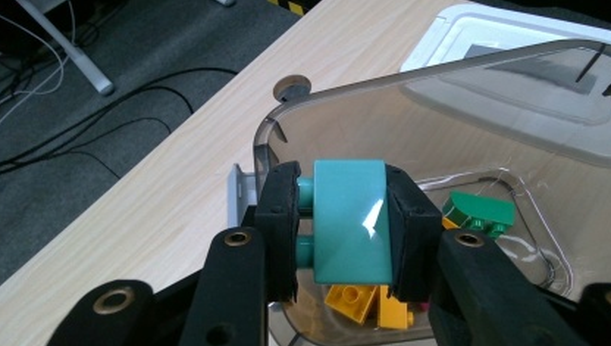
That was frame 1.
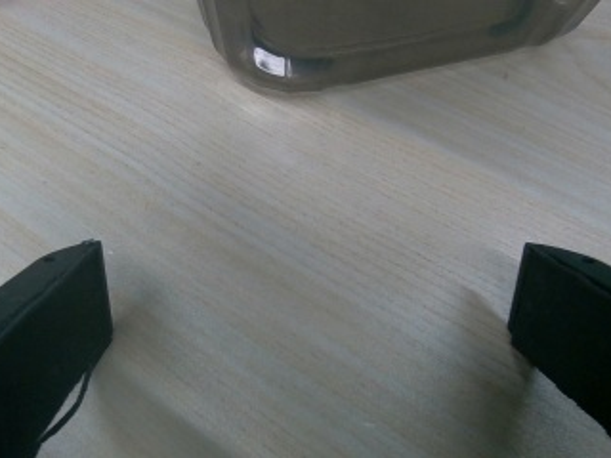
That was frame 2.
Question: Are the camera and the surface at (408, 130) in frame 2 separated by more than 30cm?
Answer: No

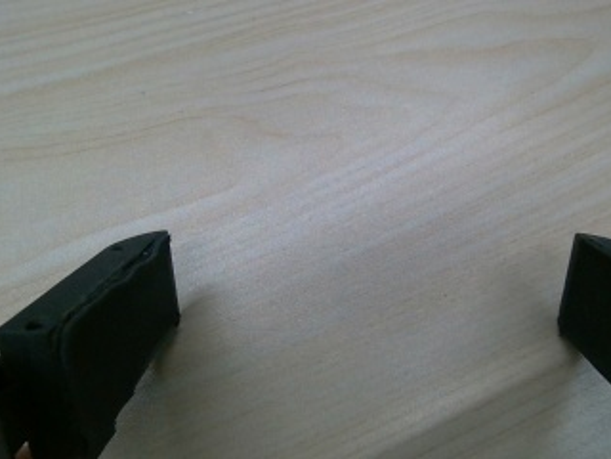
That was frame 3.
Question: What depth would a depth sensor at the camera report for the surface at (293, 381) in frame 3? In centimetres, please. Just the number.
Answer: 9.4

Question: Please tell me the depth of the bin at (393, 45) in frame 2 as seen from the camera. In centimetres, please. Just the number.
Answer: 14.2

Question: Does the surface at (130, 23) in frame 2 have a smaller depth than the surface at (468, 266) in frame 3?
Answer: No

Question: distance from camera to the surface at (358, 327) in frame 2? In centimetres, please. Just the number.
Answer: 9.8

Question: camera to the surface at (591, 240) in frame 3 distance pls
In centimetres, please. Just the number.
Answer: 7.5

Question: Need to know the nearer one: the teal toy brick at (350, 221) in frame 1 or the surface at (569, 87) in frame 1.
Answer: teal toy brick at (350, 221) in frame 1

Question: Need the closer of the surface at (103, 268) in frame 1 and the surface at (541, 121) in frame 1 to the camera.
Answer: surface at (541, 121) in frame 1

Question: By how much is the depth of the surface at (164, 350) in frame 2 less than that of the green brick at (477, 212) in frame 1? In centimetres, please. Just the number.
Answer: 15.9

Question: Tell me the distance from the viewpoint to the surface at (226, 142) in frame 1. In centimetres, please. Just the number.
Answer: 38.4

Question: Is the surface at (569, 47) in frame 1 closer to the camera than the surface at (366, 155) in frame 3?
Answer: No

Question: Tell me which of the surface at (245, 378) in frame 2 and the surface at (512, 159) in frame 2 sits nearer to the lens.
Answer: surface at (245, 378) in frame 2

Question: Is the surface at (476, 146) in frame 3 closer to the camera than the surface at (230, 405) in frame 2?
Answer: No

